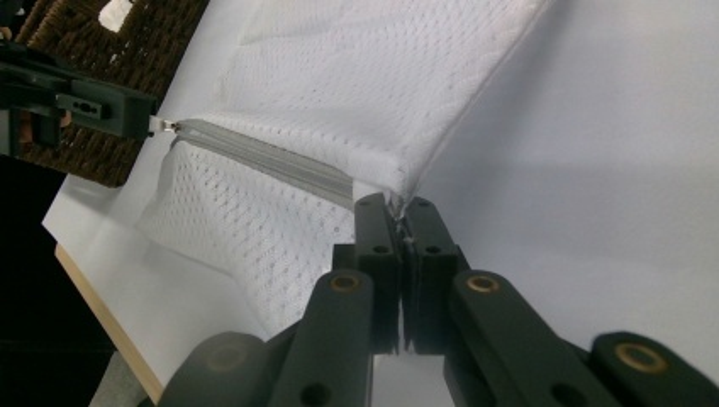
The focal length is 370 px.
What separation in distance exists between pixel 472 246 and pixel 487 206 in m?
0.017

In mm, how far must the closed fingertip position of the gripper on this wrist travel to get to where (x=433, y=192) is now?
52

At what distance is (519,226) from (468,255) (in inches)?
0.83

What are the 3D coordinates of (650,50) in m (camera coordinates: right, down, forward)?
(0.098, -0.052, 0.123)

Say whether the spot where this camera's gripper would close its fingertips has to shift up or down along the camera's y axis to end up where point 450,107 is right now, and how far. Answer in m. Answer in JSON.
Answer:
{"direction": "up", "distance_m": 0.046}

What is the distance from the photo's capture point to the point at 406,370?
5.53 inches

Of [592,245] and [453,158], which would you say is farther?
[453,158]

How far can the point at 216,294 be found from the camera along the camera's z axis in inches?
9.16

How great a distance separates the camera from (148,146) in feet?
1.293

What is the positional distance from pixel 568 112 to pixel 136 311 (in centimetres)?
32.0

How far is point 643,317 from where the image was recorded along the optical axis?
0.103 meters

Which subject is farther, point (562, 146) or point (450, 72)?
point (450, 72)

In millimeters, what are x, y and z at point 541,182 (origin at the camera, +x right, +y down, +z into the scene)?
(66, -8, 131)

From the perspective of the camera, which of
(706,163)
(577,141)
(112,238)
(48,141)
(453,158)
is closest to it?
(706,163)

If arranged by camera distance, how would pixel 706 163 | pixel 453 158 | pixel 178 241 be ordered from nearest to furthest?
pixel 706 163 < pixel 453 158 < pixel 178 241

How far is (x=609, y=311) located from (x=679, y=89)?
0.239 ft

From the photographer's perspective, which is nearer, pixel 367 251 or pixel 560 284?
pixel 367 251

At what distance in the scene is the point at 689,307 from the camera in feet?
0.322

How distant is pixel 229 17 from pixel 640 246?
39.4 centimetres

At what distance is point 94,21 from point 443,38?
0.360m

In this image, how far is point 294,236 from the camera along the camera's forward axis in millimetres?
163

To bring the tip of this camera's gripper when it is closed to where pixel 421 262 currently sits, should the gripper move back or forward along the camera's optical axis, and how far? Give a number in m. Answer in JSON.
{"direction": "back", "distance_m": 0.036}

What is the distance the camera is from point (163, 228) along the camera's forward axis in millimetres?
290

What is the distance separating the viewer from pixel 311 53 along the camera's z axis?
251 millimetres

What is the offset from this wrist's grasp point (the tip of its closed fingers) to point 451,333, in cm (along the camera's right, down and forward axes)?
(1.0, 1.8, -3.6)

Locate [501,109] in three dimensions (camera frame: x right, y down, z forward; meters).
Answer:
(0.058, -0.039, 0.149)

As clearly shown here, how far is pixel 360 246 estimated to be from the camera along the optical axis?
82 millimetres
